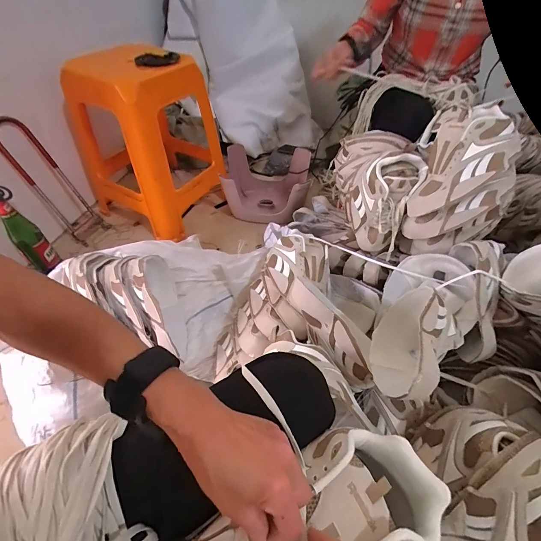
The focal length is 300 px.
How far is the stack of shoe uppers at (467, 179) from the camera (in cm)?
62.8
